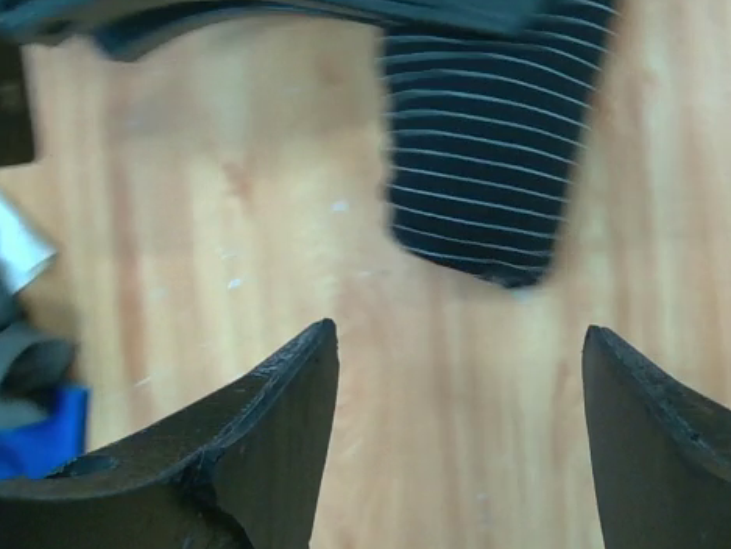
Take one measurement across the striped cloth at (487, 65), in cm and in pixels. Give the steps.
Physical size: about 5.6 cm
Edge pixels: (385, 39), (591, 92)
Apparent size = sqrt((591 - 385)^2 + (92 - 39)^2) = 213 px
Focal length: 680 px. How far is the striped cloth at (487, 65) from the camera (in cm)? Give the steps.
Depth = focal length * physical size / apparent size = 680 * 5.6 / 213 = 17.9 cm
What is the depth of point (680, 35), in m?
0.19
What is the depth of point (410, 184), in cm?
18.0
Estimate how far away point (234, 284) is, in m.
0.25
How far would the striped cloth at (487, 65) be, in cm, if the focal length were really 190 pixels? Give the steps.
Depth = focal length * physical size / apparent size = 190 * 5.6 / 213 = 5.0 cm
